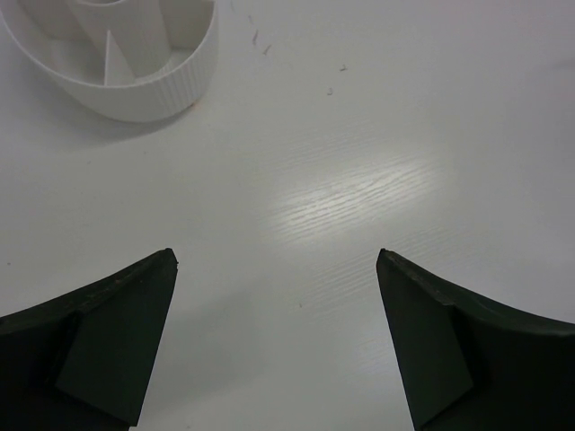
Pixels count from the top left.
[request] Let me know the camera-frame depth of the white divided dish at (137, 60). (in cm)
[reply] Measured from the camera, the white divided dish is 28.7 cm away.
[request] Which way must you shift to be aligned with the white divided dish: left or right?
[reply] In the photo, the white divided dish is found to the left of the gripper.
